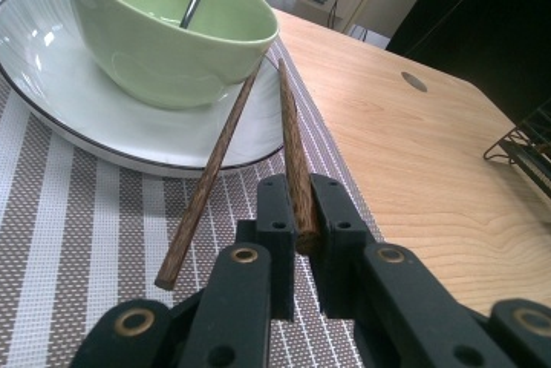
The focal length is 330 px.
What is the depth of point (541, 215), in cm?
38.6
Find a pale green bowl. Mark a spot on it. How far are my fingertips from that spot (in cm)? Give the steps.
Where the fingertips would meet: pixel (292, 205), depth ~ 11.4 cm
Pale green bowl: pixel (172, 65), depth ~ 16.8 cm
Forward = object depth - fingertip depth = 16.8 - 11.4 = 5.4 cm
Right of the fingertips ~ -5.6 cm
Down from the fingertips ~ -6.8 cm
Total distance = sqrt(forward**2 + right**2 + down**2) = sqrt(5.4**2 + (-5.6)**2 + (-6.8)**2) = 10.3 cm
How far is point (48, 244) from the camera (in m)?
0.139
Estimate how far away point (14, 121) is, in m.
0.169
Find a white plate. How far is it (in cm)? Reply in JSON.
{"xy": [156, 141], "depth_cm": 19.4}
